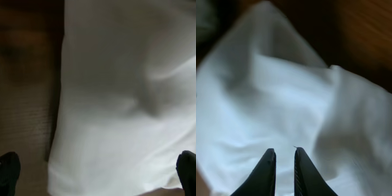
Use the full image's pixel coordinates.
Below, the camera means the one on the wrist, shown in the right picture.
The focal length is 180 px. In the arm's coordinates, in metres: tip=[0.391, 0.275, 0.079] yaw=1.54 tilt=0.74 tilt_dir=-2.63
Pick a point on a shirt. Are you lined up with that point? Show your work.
Shirt: at (276, 92)
Where the gripper would land, going straight down: (319, 149)
Offset right in the picture ≈ -0.040 m
Offset up in the picture ≈ 0.054 m
Picture right, in the arm's axes = (cos(yaw), sin(yaw)) = (cos(1.54), sin(1.54)) = (0.031, 1.000)
Picture up, in the arm's axes = (-sin(yaw), cos(yaw)) = (-1.000, 0.031)
Move = offset right · picture right + offset up · picture up = -0.040 · (0.031, 1.000) + 0.054 · (-1.000, 0.031) = (-0.055, -0.038) m
Goal = tip + move = (0.391, 0.275) + (-0.055, -0.038) = (0.336, 0.237) m
Length of the move = √((-0.055)² + (-0.038)²) = 0.067 m
Lined up (within 0.02 m)? 0.067 ≥ 0.02, so no
